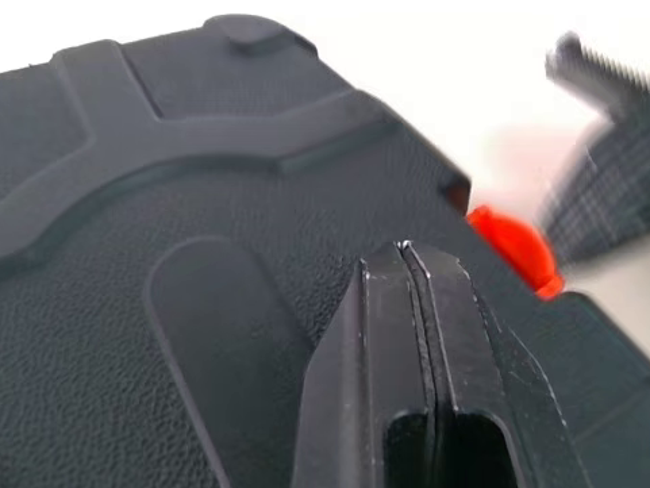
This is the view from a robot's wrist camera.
> Depth check: is the spot at (627, 369) in front of the spot at (373, 158) from the camera's point of view? Yes or no?
Yes.
> Which lies at a shorter distance from the camera: the spot at (20, 96) or the spot at (419, 375)? Reply in plain English.
Between the spot at (20, 96) and the spot at (419, 375), the one that comes first in depth is the spot at (419, 375).
> What's the distance from my viewpoint to the spot at (410, 204)? I need it in m. Reply in plain English.
The spot at (410, 204) sits 0.126 m from the camera.
> Which is the far one, the spot at (223, 364) or the spot at (519, 362)? Reply in plain English.
Comparing how far the spot at (223, 364) and the spot at (519, 362) are from the camera, the farther is the spot at (223, 364).
